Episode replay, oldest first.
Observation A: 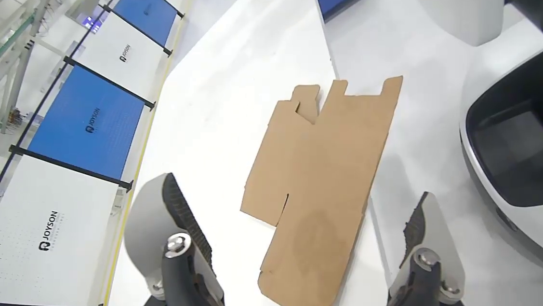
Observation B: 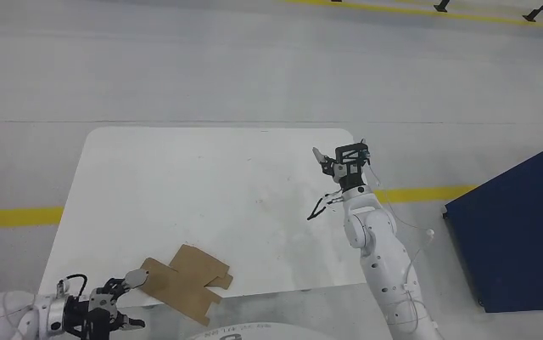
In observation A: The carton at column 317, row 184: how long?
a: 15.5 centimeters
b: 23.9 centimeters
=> b
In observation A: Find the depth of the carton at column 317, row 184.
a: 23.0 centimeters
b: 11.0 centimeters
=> a
